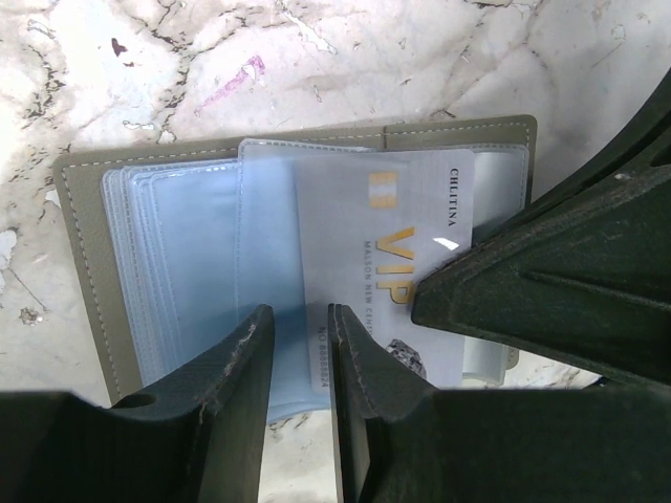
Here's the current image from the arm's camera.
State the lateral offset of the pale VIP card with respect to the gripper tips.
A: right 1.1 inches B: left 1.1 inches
A
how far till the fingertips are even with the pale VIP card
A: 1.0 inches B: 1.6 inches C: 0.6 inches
A
